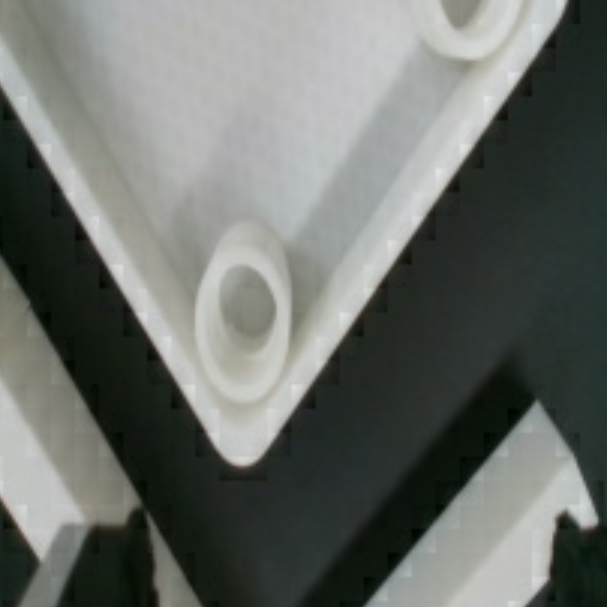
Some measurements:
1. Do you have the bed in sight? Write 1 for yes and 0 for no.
0
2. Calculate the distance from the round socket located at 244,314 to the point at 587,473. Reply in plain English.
About 16 cm.
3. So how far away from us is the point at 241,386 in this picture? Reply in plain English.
17 cm, roughly.
